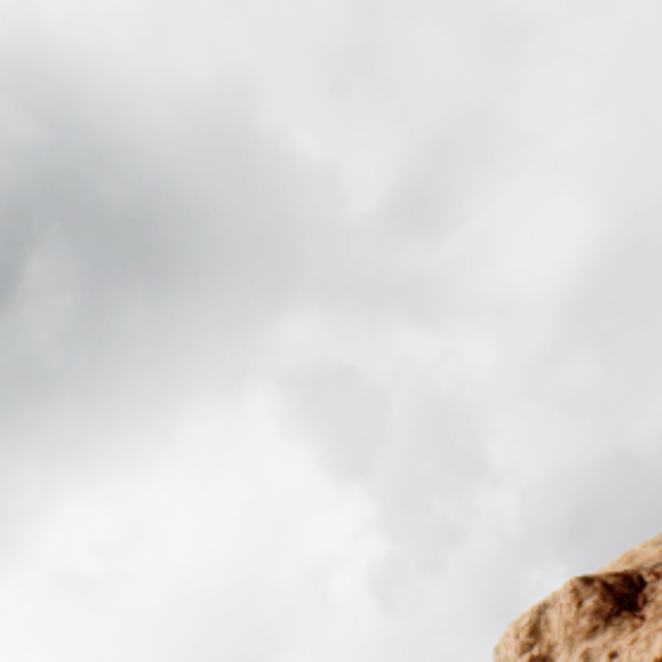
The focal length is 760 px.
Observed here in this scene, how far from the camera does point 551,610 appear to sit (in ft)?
131

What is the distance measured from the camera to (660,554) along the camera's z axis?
40.6m

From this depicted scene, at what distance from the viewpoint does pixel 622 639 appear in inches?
1393

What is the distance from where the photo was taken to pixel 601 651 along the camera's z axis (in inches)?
1414

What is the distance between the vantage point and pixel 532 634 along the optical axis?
39.9m

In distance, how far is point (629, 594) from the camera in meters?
37.8

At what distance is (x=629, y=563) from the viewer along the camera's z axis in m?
42.5
